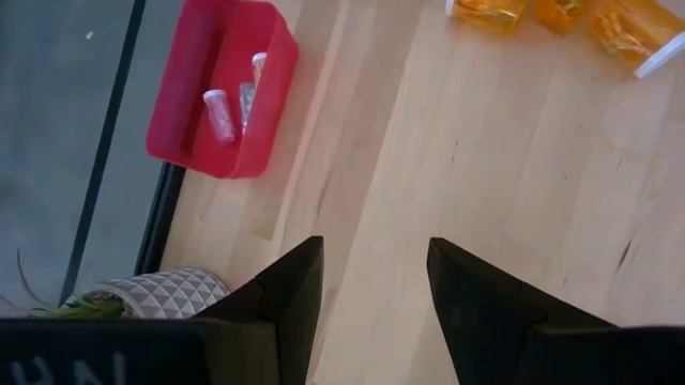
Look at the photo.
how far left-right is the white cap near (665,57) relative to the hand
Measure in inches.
9.8 inches right.
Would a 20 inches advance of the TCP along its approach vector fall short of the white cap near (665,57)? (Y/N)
N.
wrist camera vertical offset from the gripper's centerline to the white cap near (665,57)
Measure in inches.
2.6 inches up.
